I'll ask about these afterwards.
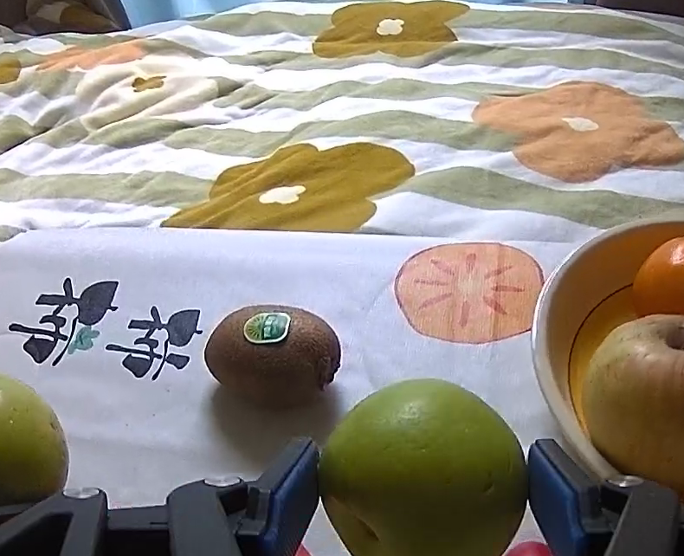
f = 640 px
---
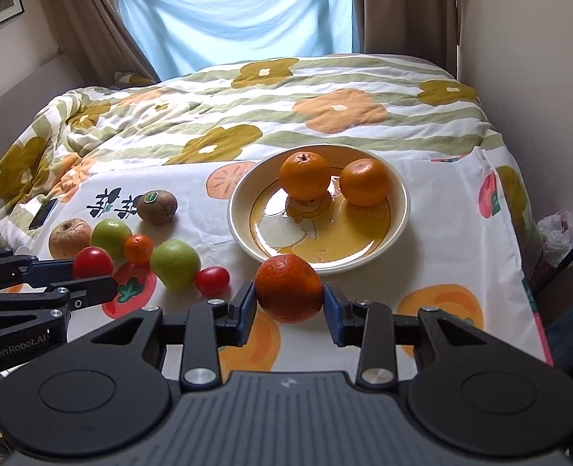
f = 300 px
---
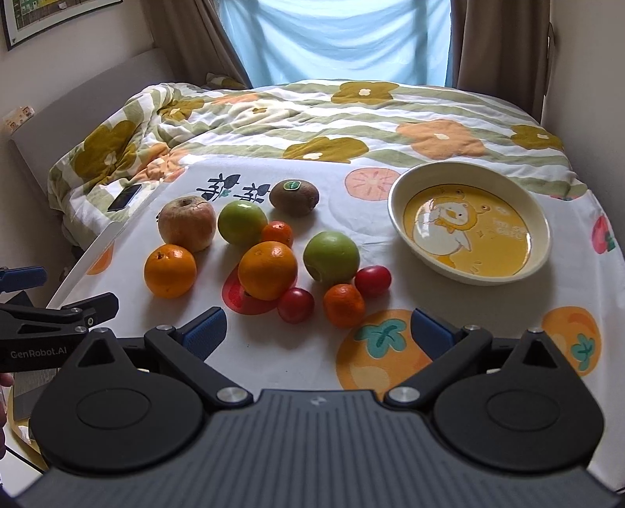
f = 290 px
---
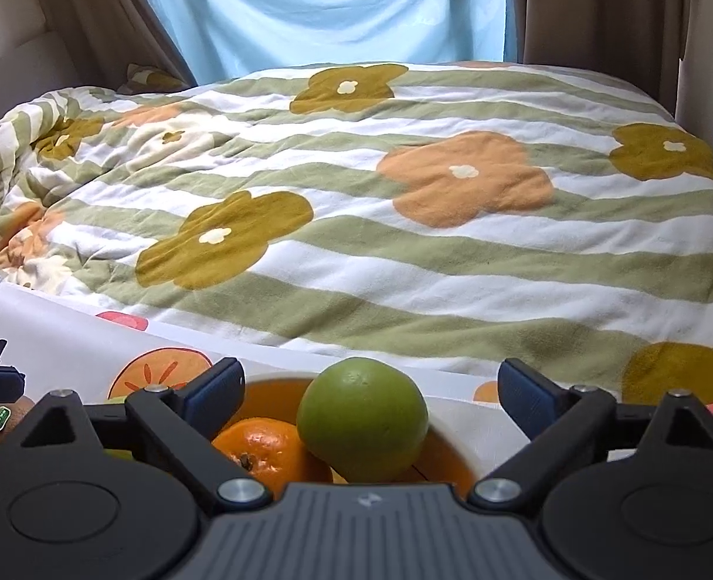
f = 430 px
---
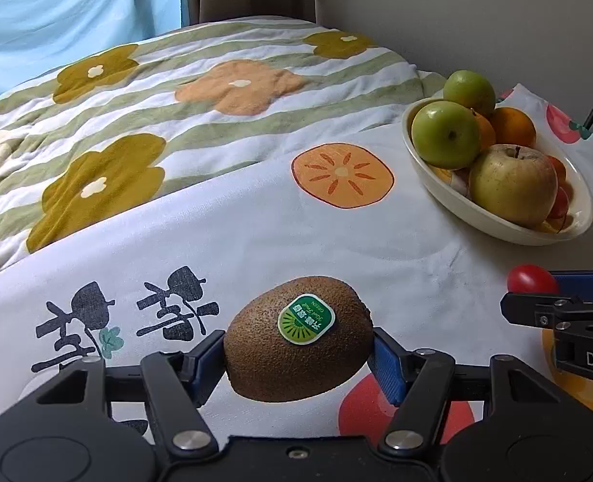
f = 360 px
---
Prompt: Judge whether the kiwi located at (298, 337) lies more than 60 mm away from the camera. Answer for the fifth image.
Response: Yes

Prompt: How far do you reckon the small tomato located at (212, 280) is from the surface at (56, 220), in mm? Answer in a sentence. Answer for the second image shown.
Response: It comes to 381 mm.

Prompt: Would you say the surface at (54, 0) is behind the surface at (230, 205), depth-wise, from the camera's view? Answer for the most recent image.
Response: Yes

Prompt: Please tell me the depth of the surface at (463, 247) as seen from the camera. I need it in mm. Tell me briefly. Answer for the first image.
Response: Roughly 372 mm.

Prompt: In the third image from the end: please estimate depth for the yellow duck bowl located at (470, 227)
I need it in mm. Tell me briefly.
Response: Close to 304 mm.

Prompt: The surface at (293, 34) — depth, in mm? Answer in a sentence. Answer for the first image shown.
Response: The surface at (293, 34) sits about 1176 mm away.

